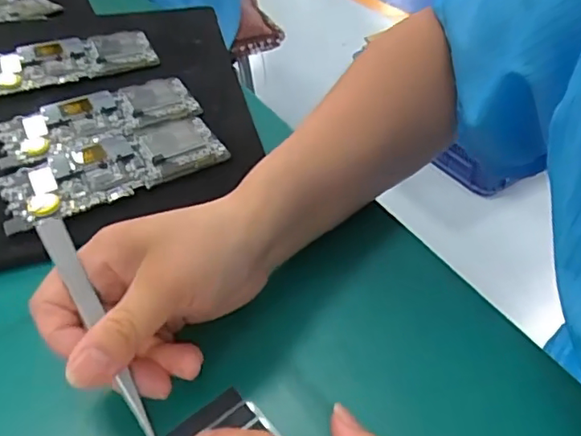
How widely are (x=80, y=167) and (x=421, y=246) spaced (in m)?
0.25

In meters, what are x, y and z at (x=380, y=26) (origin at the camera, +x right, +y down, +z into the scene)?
(0.321, -0.683, 1.961)

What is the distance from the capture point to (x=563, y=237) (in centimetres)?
24.7

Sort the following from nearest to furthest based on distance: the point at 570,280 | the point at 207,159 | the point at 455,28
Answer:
the point at 570,280 → the point at 455,28 → the point at 207,159

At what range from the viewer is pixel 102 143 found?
43.9 cm

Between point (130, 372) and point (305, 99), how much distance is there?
1673 millimetres

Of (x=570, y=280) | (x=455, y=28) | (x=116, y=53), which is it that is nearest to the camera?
(x=570, y=280)

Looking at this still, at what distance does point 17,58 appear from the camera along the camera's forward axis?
52.2 cm

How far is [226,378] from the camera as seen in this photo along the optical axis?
0.977 feet

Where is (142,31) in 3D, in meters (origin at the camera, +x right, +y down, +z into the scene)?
(-0.147, -0.186, 0.566)

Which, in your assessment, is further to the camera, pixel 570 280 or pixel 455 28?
pixel 455 28

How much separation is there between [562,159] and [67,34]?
488 mm

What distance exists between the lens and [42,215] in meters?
0.38

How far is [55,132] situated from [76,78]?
0.292 feet

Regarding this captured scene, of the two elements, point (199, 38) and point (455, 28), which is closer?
point (455, 28)

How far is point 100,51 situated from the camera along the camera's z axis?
54.6cm

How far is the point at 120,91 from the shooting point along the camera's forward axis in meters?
0.49

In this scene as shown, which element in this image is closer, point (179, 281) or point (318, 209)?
point (179, 281)

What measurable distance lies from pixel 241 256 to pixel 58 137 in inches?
9.42

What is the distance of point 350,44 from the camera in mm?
1895

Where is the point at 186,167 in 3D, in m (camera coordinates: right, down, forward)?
(-0.075, -0.037, 0.412)

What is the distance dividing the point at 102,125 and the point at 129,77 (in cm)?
7.6

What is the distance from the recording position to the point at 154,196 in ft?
1.31
